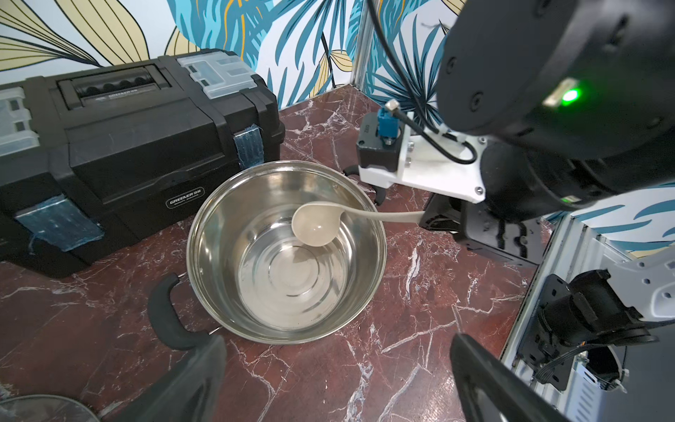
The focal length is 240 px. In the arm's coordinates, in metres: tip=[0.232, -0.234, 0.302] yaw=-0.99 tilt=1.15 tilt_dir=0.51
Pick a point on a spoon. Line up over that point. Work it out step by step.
Spoon: at (315, 224)
Going straight down, the gripper lands at: (301, 392)
Offset right in the picture ~ 0.000 m
Offset up in the picture ~ 0.220 m
Picture right, in the arm's axes = (cos(yaw), sin(yaw)) = (cos(-0.99), sin(-0.99)) = (0.549, -0.836)
Picture up, in the arm's axes = (-sin(yaw), cos(yaw)) = (0.836, 0.549)
Move = offset right * picture right + offset up * picture up = 0.000 * (0.549, -0.836) + 0.220 * (0.836, 0.549) = (0.184, 0.121) m
Goal = tip + move = (0.232, -0.234) + (0.184, 0.121) = (0.416, -0.113) m
Length of the move = sqrt(0.184**2 + 0.121**2) = 0.220 m
Already lined up (within 0.02 m)? 0.220 >= 0.02, so no
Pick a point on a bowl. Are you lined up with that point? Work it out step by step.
Bowl: at (282, 291)
Going straight down, the gripper lands at: (301, 392)
Offset right in the picture ~ -0.044 m
Offset up in the picture ~ 0.127 m
Picture right, in the arm's axes = (cos(yaw), sin(yaw)) = (cos(-0.99), sin(-0.99)) = (0.549, -0.836)
Picture up, in the arm's axes = (-sin(yaw), cos(yaw)) = (0.836, 0.549)
Move = offset right * picture right + offset up * picture up = -0.044 * (0.549, -0.836) + 0.127 * (0.836, 0.549) = (0.082, 0.107) m
Goal = tip + move = (0.232, -0.234) + (0.082, 0.107) = (0.314, -0.127) m
Length of the move = sqrt(0.082**2 + 0.107**2) = 0.135 m
Lined up (within 0.02 m)? 0.135 >= 0.02, so no
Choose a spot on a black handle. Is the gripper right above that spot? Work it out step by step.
Black handle: at (181, 339)
Going straight down, the gripper lands at: (301, 392)
Offset right in the picture ~ -0.126 m
Offset up in the picture ~ 0.031 m
Picture right, in the arm's axes = (cos(yaw), sin(yaw)) = (cos(-0.99), sin(-0.99)) = (0.549, -0.836)
Picture up, in the arm's axes = (-sin(yaw), cos(yaw)) = (0.836, 0.549)
Move = offset right * picture right + offset up * picture up = -0.126 * (0.549, -0.836) + 0.031 * (0.836, 0.549) = (-0.043, 0.122) m
Goal = tip + move = (0.232, -0.234) + (-0.043, 0.122) = (0.189, -0.112) m
Length of the move = sqrt((-0.043)**2 + 0.122**2) = 0.129 m
Lined up (within 0.02 m)? 0.129 >= 0.02, so no
